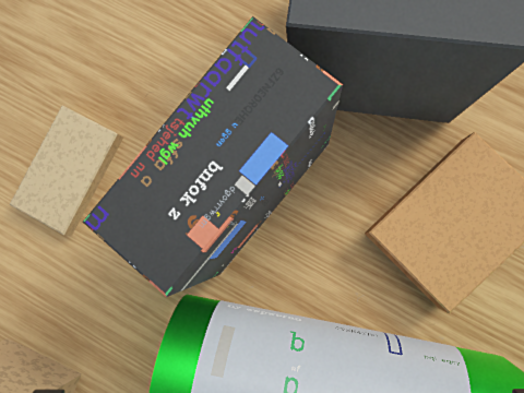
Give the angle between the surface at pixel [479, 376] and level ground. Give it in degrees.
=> 56
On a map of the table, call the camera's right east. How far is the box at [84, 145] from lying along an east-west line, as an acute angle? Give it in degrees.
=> 62
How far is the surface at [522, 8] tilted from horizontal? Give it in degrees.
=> 0
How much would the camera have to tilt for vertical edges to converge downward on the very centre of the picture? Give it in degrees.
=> 7
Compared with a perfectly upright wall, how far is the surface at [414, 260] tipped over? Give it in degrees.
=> 90
